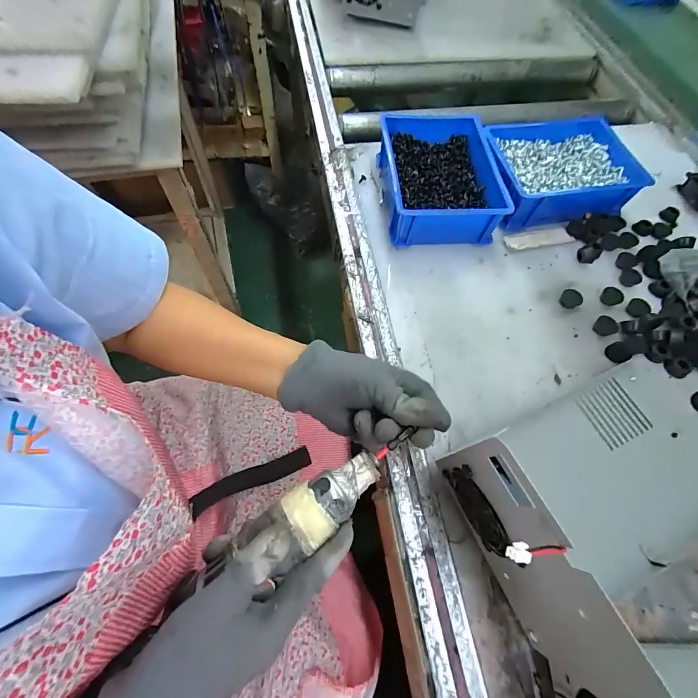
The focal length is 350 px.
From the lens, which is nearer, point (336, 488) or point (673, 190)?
point (336, 488)

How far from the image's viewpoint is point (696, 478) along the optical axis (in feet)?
1.117

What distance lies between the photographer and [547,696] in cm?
27.5

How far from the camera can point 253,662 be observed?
0.213m

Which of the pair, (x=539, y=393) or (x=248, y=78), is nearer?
(x=539, y=393)

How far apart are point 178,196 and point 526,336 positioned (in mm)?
637

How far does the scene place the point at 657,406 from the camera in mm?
371

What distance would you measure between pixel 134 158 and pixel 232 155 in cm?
82.0

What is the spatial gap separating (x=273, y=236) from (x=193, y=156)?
413 mm

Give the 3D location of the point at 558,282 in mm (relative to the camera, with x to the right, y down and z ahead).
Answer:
(273, -88, 451)

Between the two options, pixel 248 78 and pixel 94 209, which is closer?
pixel 94 209

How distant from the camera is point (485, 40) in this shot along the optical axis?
704 mm

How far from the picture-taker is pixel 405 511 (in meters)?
0.330

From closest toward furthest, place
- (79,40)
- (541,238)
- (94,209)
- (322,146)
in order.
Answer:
1. (94,209)
2. (79,40)
3. (541,238)
4. (322,146)

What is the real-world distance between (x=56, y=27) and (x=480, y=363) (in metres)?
0.603

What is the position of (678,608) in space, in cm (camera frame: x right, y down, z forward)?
(27.8, 21.8, 30.4)

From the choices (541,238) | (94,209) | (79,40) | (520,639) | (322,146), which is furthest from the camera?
(322,146)

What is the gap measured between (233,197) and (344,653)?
138.9 cm

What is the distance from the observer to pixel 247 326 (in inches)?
13.15

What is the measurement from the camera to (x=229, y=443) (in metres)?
0.428

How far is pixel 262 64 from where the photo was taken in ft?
3.200

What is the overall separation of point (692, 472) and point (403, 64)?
0.804 metres

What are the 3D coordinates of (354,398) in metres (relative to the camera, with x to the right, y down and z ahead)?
(0.005, 0.040, 0.292)
